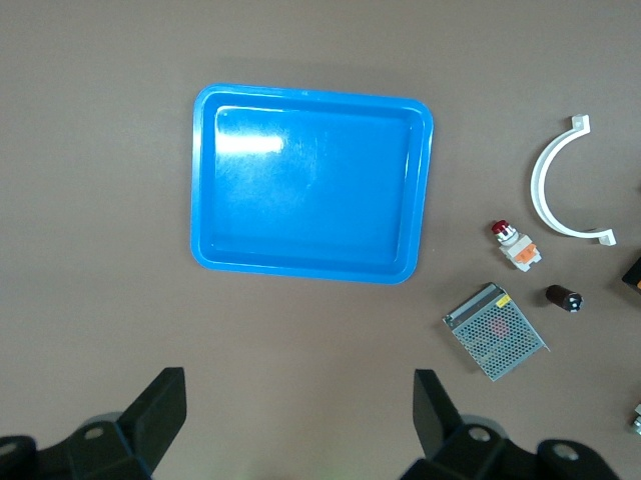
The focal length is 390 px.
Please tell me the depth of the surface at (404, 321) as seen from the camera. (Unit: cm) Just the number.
61.7

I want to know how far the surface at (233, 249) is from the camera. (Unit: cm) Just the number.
59.7

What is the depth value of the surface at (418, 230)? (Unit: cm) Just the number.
56.5

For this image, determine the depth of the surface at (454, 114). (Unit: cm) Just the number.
56.1

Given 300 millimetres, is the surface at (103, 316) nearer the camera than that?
nope

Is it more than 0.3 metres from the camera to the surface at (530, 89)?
yep

